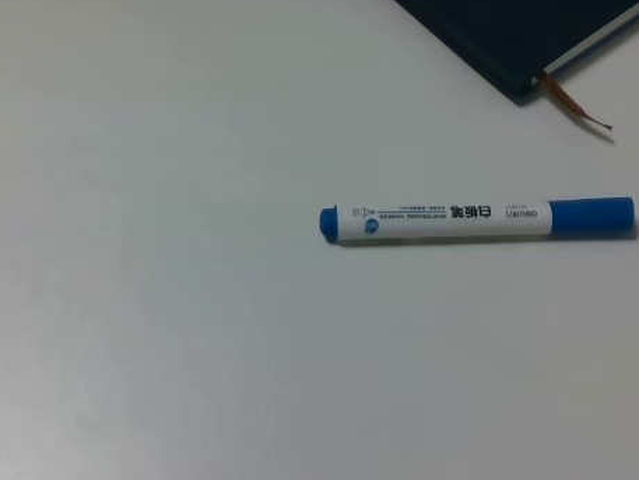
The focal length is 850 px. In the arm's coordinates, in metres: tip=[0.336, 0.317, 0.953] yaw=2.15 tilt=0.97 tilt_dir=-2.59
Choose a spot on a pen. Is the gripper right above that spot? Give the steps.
Pen: pixel (586, 216)
Spot straight below the gripper: below the image
Gap right in the image ≈ 0.138 m
Gap up in the image ≈ 0.157 m
Image right, in the arm's axes = (cos(yaw), sin(yaw)) = (cos(2.15), sin(2.15)) = (-0.547, 0.837)
Image up, in the arm's axes = (-sin(yaw), cos(yaw)) = (-0.837, -0.547)
Move = gap right · image right + gap up · image up = 0.138 · (-0.547, 0.837) + 0.157 · (-0.837, -0.547) = (-0.207, 0.030) m
New position = tip + move = (0.336, 0.317) + (-0.207, 0.030) = (0.129, 0.347) m
Length of the move = √((-0.207)² + 0.030²) = 0.209 m
Lined up (within 0.02 m)? 0.209 ≥ 0.02, so no
